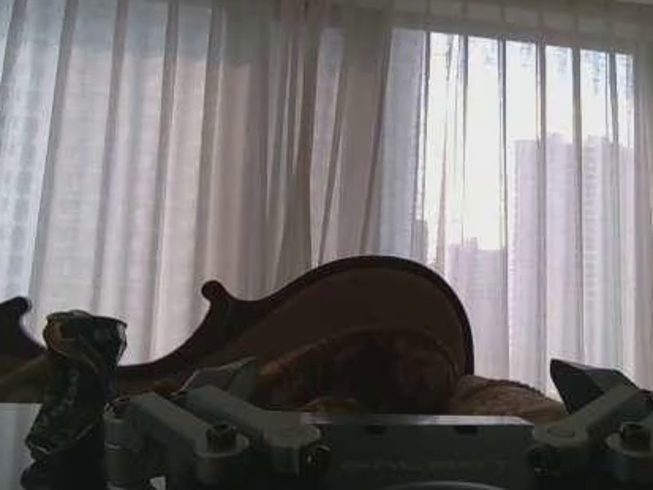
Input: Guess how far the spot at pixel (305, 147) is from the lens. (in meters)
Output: 2.61
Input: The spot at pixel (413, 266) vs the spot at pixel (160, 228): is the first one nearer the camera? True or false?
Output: True
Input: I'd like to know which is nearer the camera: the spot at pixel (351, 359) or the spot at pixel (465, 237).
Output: spot at pixel (351, 359)
